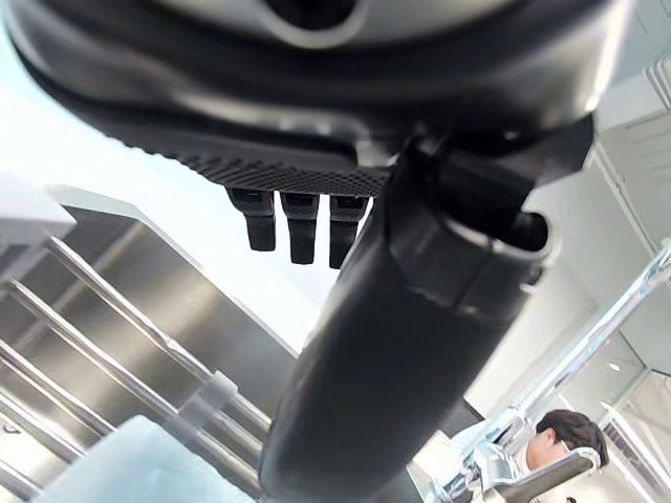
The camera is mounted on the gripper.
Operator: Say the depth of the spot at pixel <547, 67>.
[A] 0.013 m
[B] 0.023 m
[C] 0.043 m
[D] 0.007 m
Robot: C
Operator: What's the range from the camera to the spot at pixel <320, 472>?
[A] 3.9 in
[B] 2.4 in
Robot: A
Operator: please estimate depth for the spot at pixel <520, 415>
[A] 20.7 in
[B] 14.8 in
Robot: B
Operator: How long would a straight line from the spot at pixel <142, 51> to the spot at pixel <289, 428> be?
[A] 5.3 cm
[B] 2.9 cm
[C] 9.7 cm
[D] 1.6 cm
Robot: C
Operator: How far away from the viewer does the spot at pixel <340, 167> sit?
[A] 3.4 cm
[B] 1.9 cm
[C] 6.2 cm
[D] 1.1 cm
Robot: C
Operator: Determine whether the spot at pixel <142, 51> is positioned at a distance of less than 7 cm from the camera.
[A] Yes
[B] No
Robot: A
